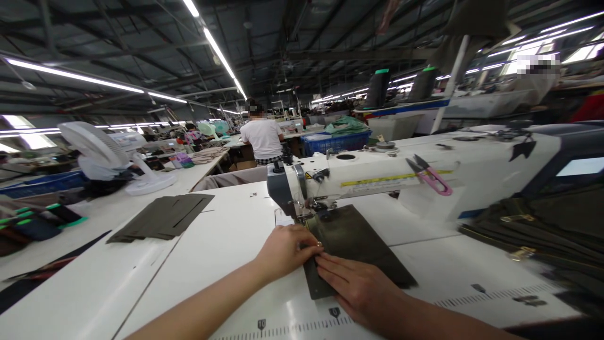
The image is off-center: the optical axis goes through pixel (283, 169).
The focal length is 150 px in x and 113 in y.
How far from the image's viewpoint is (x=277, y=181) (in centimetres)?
23.1

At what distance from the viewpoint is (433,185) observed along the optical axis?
0.229m

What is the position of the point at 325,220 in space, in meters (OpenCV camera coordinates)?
(0.101, 0.161, 0.352)

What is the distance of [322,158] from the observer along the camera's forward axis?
10.00 inches

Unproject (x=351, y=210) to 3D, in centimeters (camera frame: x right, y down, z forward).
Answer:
(17.0, 13.2, 36.4)

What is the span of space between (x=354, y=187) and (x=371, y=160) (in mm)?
62

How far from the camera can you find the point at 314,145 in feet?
4.850

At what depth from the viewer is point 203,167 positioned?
118.4cm

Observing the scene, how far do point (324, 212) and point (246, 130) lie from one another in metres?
1.454

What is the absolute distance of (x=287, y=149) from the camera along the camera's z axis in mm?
247

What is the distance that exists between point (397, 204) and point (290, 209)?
314mm

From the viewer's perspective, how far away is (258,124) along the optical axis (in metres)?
1.378

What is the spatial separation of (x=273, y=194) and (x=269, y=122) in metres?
1.325

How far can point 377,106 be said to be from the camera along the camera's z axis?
46.6cm

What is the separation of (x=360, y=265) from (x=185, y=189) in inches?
34.89

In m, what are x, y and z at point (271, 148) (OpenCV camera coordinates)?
(-0.116, -0.292, 1.473)

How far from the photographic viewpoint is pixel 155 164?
129.6cm

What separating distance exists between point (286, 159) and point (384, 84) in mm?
438
